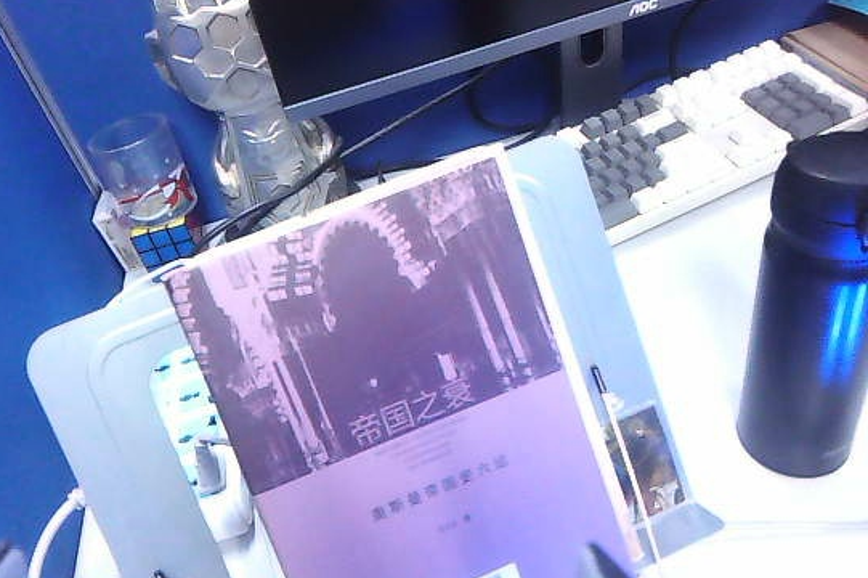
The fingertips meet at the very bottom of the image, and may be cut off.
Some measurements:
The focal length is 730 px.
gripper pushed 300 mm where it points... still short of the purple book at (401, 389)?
no
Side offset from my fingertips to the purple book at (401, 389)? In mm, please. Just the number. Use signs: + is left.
-22
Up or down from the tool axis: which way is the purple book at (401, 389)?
down
